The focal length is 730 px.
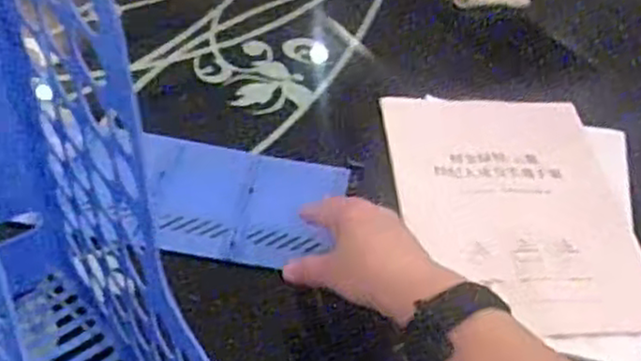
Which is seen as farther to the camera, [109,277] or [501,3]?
[501,3]

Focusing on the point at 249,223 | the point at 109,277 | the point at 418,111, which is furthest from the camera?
the point at 418,111

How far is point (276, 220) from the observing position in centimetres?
61.7

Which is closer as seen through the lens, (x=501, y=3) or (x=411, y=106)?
(x=411, y=106)

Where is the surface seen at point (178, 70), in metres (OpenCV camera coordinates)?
(-0.144, -0.111, 0.752)

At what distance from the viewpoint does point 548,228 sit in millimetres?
623

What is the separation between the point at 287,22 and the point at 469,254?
1.191ft

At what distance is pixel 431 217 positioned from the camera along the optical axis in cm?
62.9

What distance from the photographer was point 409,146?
2.239 ft

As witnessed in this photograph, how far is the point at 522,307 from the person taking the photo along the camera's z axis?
573mm

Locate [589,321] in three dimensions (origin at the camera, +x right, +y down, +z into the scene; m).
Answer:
(0.213, 0.111, 0.562)

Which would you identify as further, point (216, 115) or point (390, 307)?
point (216, 115)

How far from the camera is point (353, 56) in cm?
78.5

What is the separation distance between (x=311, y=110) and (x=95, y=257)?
27.0cm

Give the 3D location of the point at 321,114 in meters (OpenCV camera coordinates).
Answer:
(0.002, -0.066, 0.729)

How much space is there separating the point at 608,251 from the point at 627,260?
0.017 m

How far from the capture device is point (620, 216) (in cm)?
63.4

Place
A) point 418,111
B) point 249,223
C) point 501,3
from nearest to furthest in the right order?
point 249,223 < point 418,111 < point 501,3

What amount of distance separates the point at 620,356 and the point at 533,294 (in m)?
0.080

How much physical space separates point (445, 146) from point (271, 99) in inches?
7.14

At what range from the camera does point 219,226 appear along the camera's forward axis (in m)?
0.606

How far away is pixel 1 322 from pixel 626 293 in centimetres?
46.9

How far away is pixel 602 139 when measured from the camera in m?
0.699
